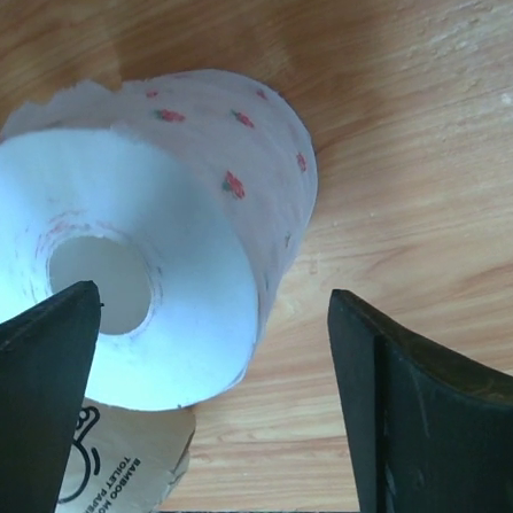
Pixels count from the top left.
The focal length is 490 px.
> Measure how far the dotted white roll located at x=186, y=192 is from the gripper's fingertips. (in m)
0.033 m
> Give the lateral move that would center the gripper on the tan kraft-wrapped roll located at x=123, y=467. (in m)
left by 0.054 m
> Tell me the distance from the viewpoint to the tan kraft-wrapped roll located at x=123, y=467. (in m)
0.271 m
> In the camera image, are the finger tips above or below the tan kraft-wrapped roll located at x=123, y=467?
above
